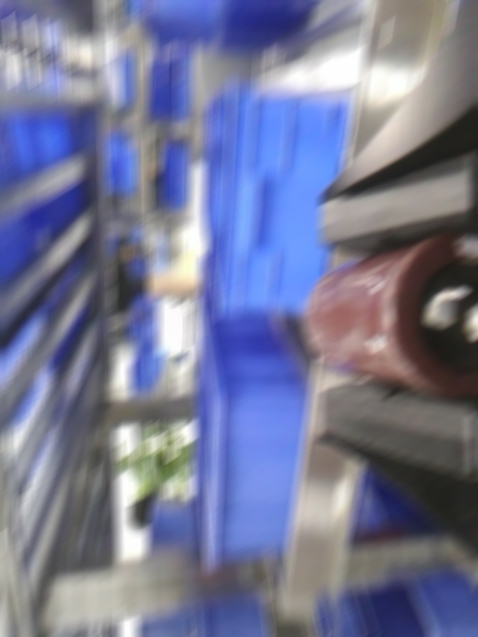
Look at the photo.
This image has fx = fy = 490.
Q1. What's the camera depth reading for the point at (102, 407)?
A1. The distance from the camera to the point at (102, 407) is 141.0 centimetres.

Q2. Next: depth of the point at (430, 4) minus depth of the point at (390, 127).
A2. Relative to the point at (390, 127), the point at (430, 4) is further back by 38.2 centimetres.

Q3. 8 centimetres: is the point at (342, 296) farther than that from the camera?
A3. Yep.

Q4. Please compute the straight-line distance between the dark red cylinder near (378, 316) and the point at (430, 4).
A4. The direct distance between the dark red cylinder near (378, 316) and the point at (430, 4) works out to 50.7 centimetres.

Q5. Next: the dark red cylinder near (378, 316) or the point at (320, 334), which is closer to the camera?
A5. Measured from the camera, the closer of the dark red cylinder near (378, 316) and the point at (320, 334) is the dark red cylinder near (378, 316).

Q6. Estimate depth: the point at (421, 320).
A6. Measured from the camera, the point at (421, 320) is 9.3 centimetres away.

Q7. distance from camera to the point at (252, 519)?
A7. From the lens, the point at (252, 519) is about 85.3 centimetres away.

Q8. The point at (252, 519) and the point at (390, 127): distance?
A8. The Euclidean distance from the point at (252, 519) to the point at (390, 127) measures 85.4 centimetres.

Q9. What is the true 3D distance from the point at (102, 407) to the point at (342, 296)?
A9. As the crow flies, the point at (102, 407) to the point at (342, 296) is 137.8 centimetres.

